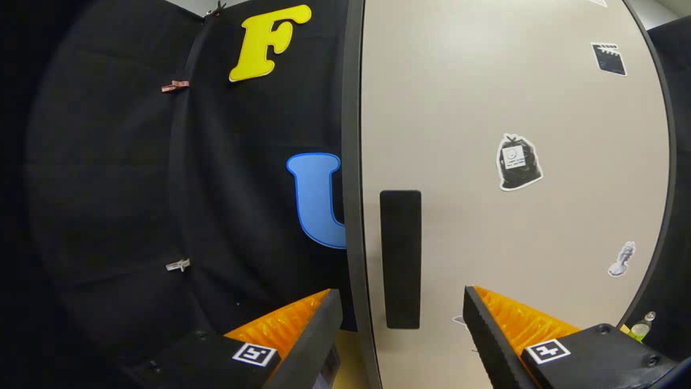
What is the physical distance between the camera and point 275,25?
0.694 metres

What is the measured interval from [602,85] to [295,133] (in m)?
0.705

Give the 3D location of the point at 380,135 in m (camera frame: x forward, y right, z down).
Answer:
(0.214, 0.028, -0.056)

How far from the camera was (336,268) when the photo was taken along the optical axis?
29.29 inches

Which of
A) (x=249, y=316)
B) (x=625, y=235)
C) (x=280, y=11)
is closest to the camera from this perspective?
(x=625, y=235)

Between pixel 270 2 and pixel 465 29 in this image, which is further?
pixel 270 2

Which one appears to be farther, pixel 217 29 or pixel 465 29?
pixel 217 29

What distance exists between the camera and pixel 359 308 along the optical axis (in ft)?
0.891

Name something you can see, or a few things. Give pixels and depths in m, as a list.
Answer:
- tall beige shoe cabinet door [510,186]: 0.186 m

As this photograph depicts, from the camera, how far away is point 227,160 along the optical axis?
78.0cm

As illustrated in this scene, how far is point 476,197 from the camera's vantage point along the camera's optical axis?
0.197 m

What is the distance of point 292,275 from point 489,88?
782 millimetres

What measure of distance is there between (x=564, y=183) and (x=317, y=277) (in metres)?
0.723

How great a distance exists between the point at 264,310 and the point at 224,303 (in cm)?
16.8

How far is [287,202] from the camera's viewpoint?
75.4cm

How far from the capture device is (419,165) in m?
0.207

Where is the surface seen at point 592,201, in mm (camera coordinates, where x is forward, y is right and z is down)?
(160, 224, 11)

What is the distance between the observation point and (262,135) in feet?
2.448
